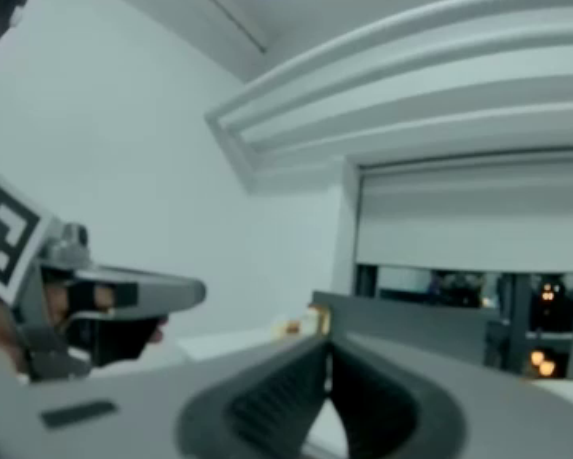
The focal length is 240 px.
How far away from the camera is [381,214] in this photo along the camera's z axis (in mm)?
1349

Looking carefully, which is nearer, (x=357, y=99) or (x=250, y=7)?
(x=357, y=99)

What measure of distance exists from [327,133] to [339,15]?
1.265 m

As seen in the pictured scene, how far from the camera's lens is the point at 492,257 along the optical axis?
2.920 feet

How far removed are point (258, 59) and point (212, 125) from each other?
1.008 m

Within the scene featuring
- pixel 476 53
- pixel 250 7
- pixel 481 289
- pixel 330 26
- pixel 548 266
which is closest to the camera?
pixel 476 53

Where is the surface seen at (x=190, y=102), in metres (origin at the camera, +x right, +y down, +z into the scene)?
(-0.687, -0.859, 1.518)

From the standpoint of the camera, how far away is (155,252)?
53.09 inches

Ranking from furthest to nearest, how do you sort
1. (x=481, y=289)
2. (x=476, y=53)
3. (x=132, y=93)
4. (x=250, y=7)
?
(x=250, y=7), (x=132, y=93), (x=481, y=289), (x=476, y=53)

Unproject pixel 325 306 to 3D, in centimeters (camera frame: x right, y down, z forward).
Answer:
(18.5, 38.3, 114.2)

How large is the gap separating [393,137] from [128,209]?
150.9cm

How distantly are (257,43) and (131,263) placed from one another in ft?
7.243

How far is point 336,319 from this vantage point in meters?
1.095

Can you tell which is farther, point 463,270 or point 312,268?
point 312,268

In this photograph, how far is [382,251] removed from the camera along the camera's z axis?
1300 mm

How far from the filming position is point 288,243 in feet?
4.998

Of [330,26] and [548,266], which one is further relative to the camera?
[330,26]

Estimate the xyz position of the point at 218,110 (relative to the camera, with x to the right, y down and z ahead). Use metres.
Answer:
(-0.467, -0.779, 1.495)

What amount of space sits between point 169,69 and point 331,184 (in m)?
1.334

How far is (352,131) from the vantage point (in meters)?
1.388

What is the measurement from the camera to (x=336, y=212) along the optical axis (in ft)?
4.329

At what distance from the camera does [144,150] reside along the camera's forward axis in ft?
4.264

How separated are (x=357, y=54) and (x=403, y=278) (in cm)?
151.4
